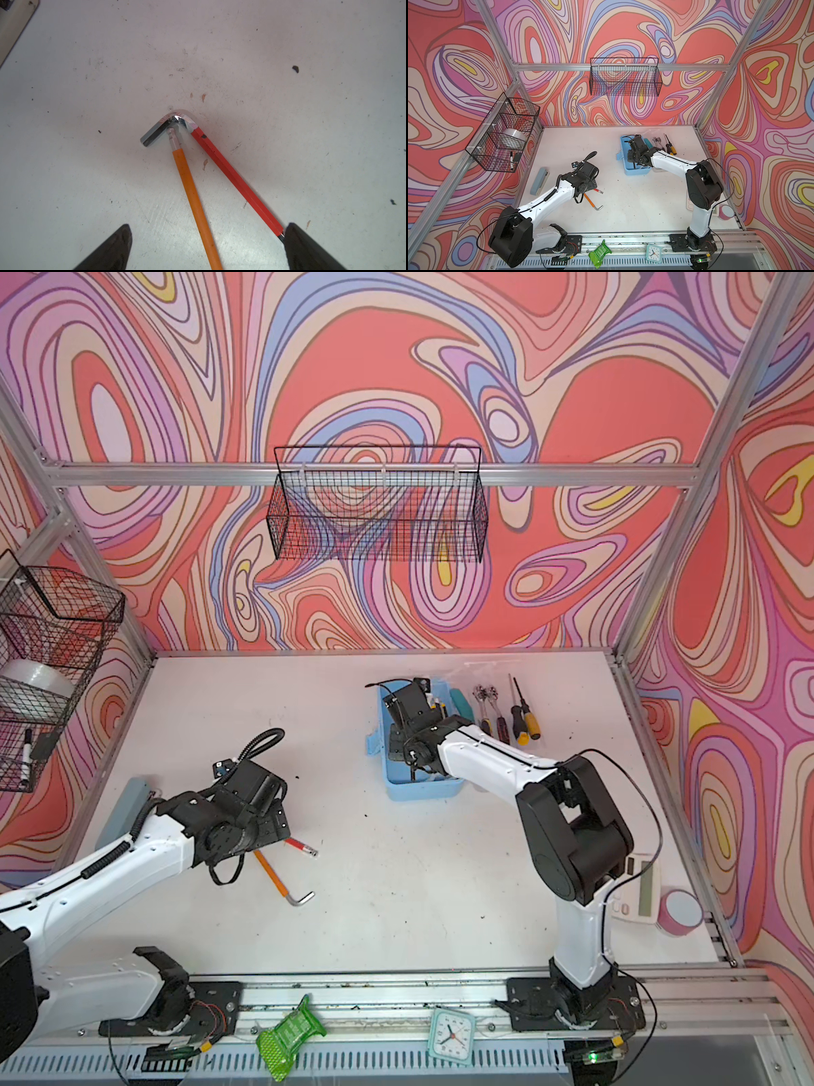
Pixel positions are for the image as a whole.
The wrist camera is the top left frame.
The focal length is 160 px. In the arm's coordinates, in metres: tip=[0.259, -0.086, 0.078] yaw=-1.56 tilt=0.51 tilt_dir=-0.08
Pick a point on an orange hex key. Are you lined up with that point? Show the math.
Orange hex key: at (191, 191)
Going straight down, the gripper lands at: (201, 201)
Offset right in the image ≈ -0.010 m
Offset up in the image ≈ 0.009 m
Image right, in the arm's axes = (cos(yaw), sin(yaw)) = (cos(-1.56), sin(-1.56)) = (0.011, -1.000)
Image up, in the arm's axes = (-sin(yaw), cos(yaw)) = (1.000, 0.011)
Move = offset right * image right + offset up * image up = -0.010 * (0.011, -1.000) + 0.009 * (1.000, 0.011) = (0.009, 0.010) m
New position = tip + move = (0.259, -0.086) + (0.009, 0.010) = (0.268, -0.076) m
Length of the move = sqrt(0.009^2 + 0.010^2) = 0.013 m
Lined up (within 0.02 m)? 0.013 < 0.02, so yes
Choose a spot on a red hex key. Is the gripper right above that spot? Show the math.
Red hex key: at (234, 175)
Going straight down, the gripper lands at: (201, 201)
Offset right in the image ≈ 0.032 m
Offset up in the image ≈ 0.023 m
Image right, in the arm's axes = (cos(yaw), sin(yaw)) = (cos(-1.56), sin(-1.56)) = (0.011, -1.000)
Image up, in the arm's axes = (-sin(yaw), cos(yaw)) = (1.000, 0.011)
Move = offset right * image right + offset up * image up = 0.032 * (0.011, -1.000) + 0.023 * (1.000, 0.011) = (0.023, -0.032) m
New position = tip + move = (0.259, -0.086) + (0.023, -0.032) = (0.282, -0.118) m
Length of the move = sqrt(0.023^2 + (-0.032)^2) = 0.039 m
Lined up (within 0.02 m)? 0.039 >= 0.02, so no
